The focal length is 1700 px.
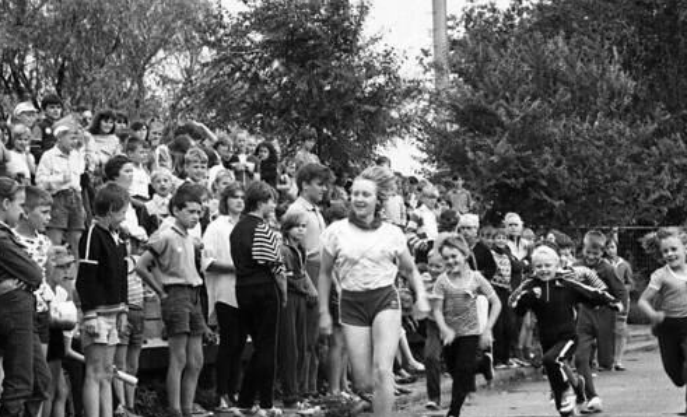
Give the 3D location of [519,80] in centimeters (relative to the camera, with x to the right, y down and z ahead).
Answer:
(330, -239, 3205)

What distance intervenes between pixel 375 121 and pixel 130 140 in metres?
14.5

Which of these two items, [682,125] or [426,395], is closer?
[426,395]

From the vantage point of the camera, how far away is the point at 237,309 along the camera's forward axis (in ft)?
50.1

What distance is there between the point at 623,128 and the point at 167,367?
57.0 feet

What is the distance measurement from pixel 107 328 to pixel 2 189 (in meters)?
1.53

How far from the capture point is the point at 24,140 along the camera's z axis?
17.5 m

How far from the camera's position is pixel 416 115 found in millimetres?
32848

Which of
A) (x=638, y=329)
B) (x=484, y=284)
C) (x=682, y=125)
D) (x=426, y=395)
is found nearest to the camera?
(x=484, y=284)

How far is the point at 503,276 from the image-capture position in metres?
20.9

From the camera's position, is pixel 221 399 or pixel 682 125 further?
pixel 682 125

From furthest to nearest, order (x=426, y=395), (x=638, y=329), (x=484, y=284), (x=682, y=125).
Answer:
(x=682, y=125), (x=638, y=329), (x=426, y=395), (x=484, y=284)

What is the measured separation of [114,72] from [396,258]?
46148 mm

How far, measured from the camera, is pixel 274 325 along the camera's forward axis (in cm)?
1525

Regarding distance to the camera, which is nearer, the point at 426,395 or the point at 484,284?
the point at 484,284

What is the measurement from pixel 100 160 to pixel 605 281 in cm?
735

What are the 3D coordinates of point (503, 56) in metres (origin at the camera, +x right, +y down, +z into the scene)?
(3.05, -2.90, 32.72)

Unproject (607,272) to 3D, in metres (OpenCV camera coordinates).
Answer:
(3.34, 0.80, 21.54)

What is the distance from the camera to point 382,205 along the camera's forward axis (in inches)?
805

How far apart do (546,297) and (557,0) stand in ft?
135

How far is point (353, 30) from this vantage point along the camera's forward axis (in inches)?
1273

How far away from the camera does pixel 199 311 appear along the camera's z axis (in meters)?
14.4

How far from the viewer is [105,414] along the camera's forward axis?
12.8 meters
